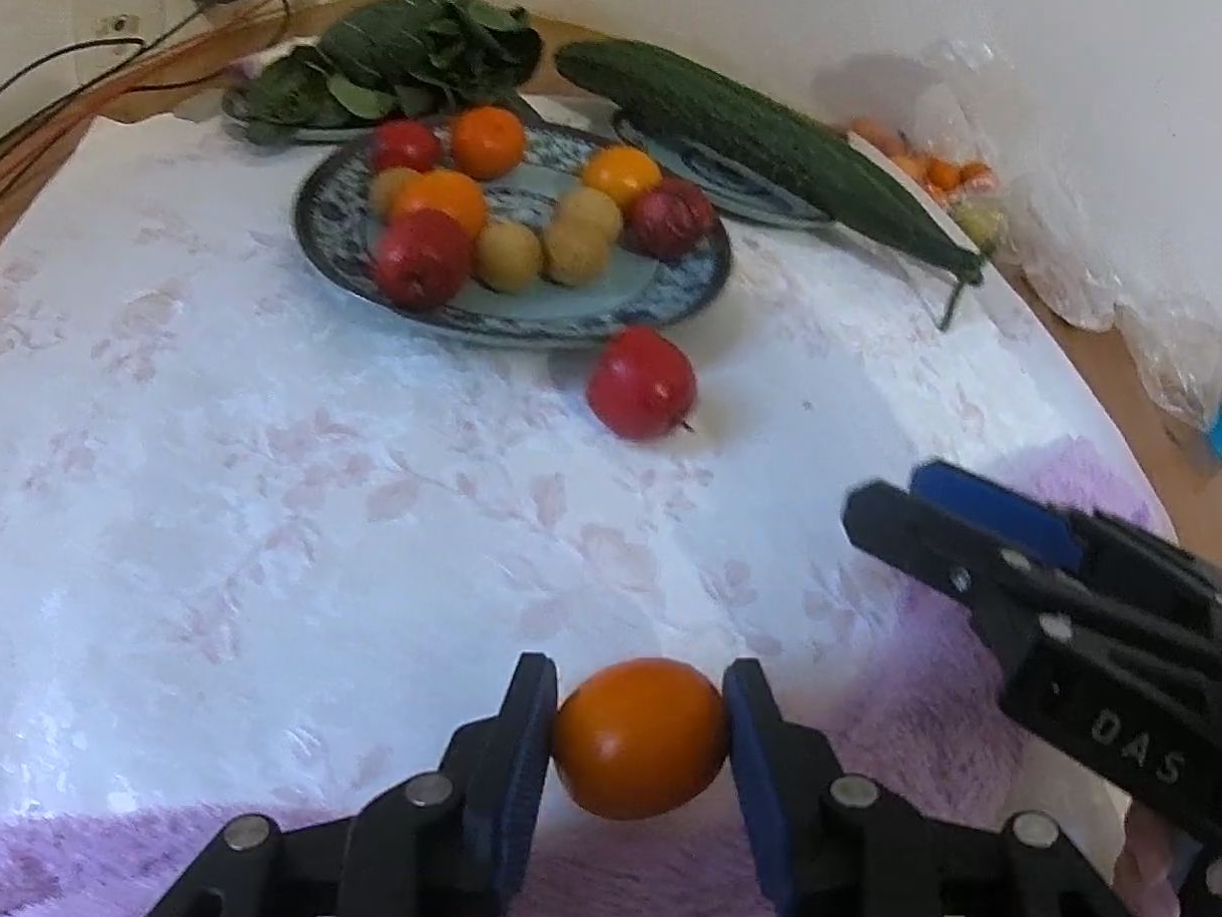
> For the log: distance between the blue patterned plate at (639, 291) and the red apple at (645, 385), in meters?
About 0.074 meters
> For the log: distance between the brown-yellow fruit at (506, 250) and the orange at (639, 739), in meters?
About 0.161 meters
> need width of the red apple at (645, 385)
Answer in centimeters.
About 2.9 centimeters
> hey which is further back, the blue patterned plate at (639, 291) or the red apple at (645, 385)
The blue patterned plate
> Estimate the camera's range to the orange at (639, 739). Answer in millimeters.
About 99 millimeters
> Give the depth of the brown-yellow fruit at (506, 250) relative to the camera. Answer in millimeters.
About 188 millimeters
